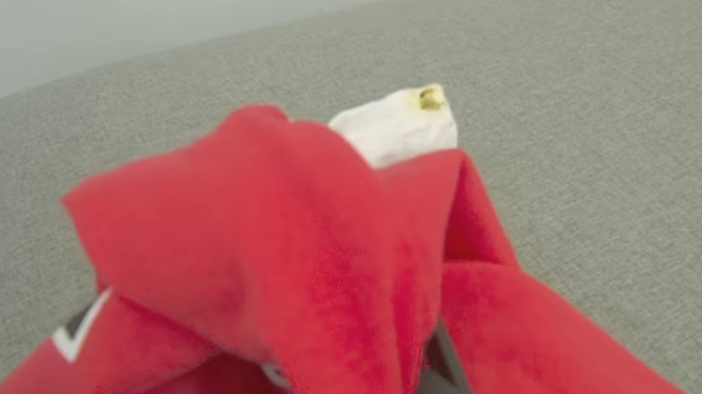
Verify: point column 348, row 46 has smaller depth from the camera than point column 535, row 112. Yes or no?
No
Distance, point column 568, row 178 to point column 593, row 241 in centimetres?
About 4.0 centimetres
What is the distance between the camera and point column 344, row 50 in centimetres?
About 40.2 centimetres
